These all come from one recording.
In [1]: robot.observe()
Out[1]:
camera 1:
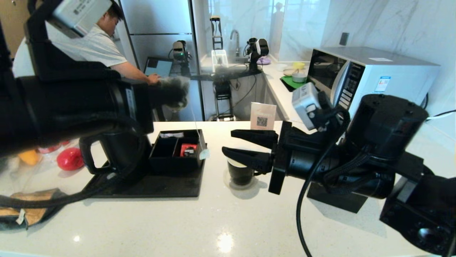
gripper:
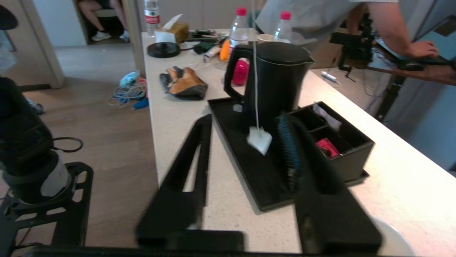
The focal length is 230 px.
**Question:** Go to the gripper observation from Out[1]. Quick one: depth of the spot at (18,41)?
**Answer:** 1.92 metres

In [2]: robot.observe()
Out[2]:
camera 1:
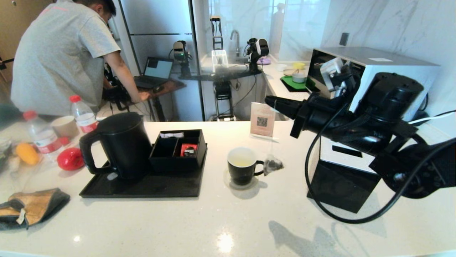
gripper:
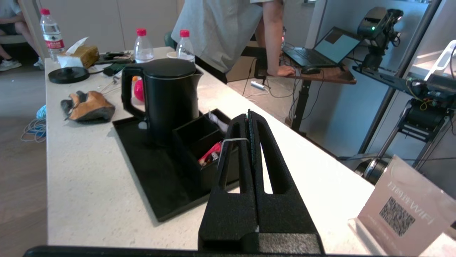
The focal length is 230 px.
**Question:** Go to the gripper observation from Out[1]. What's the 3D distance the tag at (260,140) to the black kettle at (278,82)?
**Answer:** 0.13 metres

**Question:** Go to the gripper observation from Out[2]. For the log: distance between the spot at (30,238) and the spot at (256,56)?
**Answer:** 1.56 metres

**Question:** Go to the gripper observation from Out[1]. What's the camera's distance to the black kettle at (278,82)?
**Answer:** 0.49 metres

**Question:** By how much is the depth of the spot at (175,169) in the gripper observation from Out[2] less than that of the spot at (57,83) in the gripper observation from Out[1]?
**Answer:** 1.72 metres

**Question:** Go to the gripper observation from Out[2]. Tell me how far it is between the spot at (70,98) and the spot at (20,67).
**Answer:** 3.46 metres

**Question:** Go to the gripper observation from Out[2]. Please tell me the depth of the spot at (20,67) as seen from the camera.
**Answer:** 3.14 metres

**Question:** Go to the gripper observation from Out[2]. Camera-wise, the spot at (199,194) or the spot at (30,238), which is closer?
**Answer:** the spot at (199,194)

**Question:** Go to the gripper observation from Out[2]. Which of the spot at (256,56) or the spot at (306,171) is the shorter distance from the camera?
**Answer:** the spot at (306,171)

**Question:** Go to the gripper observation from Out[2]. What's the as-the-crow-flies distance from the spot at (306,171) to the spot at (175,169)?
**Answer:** 0.30 metres

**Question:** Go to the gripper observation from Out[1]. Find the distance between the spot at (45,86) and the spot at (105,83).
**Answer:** 0.52 metres

